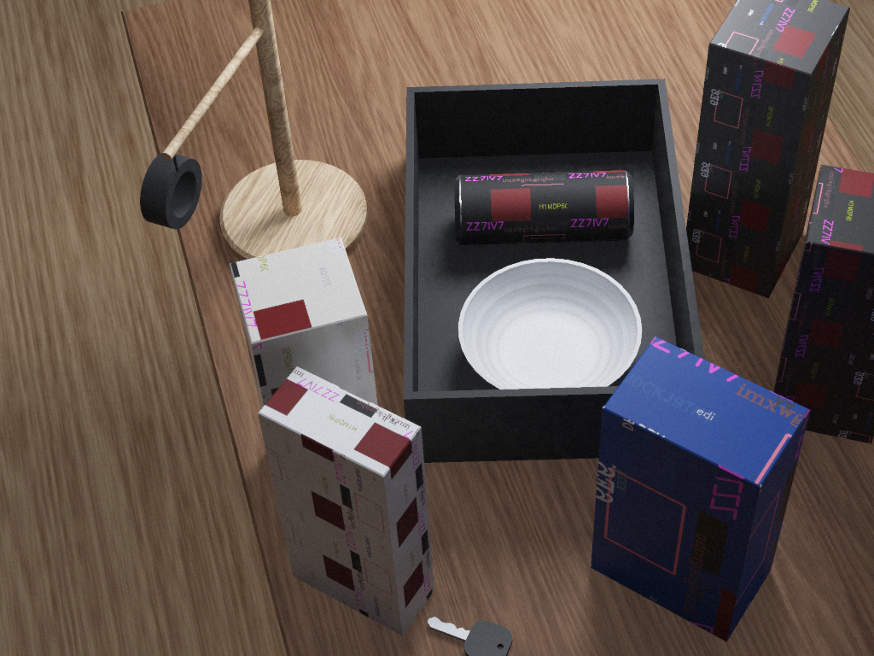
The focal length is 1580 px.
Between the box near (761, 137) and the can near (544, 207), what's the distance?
18.4 centimetres
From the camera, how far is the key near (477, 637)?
100.9 centimetres
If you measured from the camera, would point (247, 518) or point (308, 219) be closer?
Point (308, 219)
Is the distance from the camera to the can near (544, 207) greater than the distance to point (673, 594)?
Yes
